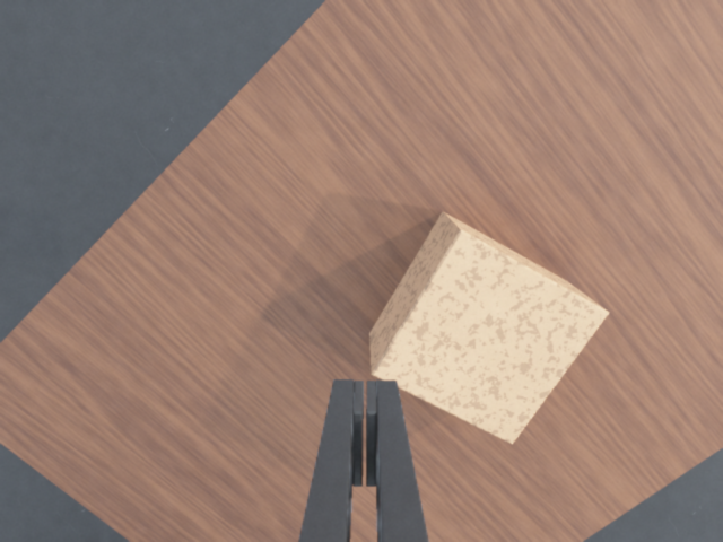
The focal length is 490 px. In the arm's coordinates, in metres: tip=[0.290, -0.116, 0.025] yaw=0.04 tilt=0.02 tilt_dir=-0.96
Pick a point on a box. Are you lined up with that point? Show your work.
Box: at (480, 330)
Going straight down, the gripper lands at: (363, 282)
Gap right in the picture ≈ 0.047 m
Gap up in the picture ≈ -0.006 m
Picture right, in the arm's axes = (cos(yaw), sin(yaw)) = (cos(0.04), sin(0.04)) = (0.999, 0.040)
Picture up, in the arm's axes = (-sin(yaw), cos(yaw)) = (-0.040, 0.999)
Move = gap right · picture right + gap up · picture up = 0.047 · (0.999, 0.040) + (-0.006) · (-0.040, 0.999) = (0.047, -0.004) m
Goal = tip + move = (0.290, -0.116) + (0.047, -0.004) = (0.337, -0.120) m
Length of the move = √(0.047² + (-0.004)²) = 0.047 m
Lined up (within 0.02 m)? 0.047 ≥ 0.02, so no
